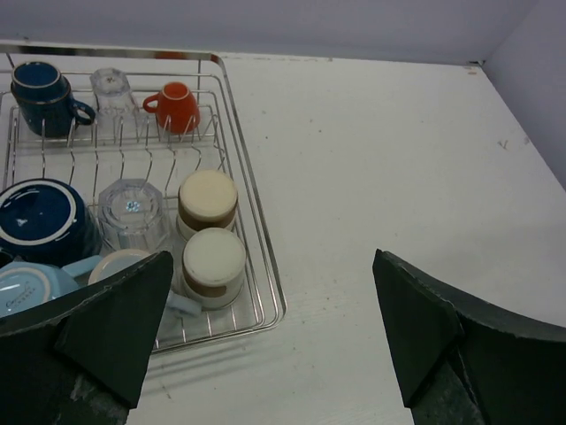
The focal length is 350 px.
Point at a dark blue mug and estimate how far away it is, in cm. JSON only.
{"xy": [42, 92], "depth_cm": 41.5}
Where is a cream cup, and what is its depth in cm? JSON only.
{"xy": [215, 252], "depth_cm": 36.3}
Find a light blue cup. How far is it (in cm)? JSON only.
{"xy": [28, 283], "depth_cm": 28.0}
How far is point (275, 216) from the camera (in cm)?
53.0
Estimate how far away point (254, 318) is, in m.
0.450
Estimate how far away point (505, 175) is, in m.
0.711
